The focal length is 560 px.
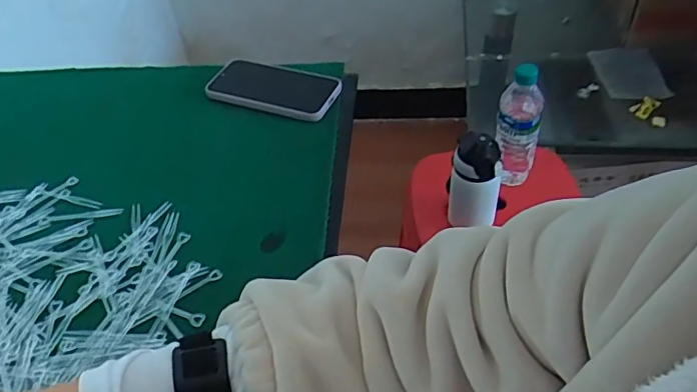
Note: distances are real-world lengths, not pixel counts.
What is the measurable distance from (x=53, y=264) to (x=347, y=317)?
311 mm

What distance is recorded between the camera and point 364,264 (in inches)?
16.36

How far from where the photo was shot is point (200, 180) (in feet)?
2.284

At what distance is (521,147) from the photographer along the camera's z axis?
88.6 cm

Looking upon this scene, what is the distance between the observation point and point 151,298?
0.489 metres

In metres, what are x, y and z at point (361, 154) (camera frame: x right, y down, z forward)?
(0.036, -0.120, 1.619)

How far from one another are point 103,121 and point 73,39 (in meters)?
0.641

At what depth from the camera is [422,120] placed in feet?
5.701

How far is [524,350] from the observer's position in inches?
12.37

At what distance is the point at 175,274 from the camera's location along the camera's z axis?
0.502 meters

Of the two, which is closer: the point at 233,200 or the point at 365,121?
the point at 233,200

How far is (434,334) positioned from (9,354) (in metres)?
0.349

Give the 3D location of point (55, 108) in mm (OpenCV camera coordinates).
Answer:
(-355, -106, 678)

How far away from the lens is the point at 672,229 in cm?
24.9

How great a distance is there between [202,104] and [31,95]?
22.6 centimetres

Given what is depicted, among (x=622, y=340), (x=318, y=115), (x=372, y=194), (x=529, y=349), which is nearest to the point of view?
(x=622, y=340)

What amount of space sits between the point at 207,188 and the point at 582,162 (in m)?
0.919

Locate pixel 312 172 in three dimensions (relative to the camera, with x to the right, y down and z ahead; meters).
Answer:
(-0.043, -0.028, 0.678)

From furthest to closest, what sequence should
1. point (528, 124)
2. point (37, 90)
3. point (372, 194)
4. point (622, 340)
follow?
point (372, 194)
point (528, 124)
point (37, 90)
point (622, 340)

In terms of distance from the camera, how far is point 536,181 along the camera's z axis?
37.51 inches

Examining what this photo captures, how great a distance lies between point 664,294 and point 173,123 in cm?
55.5

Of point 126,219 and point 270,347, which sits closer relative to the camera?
point 270,347

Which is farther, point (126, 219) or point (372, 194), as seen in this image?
point (372, 194)
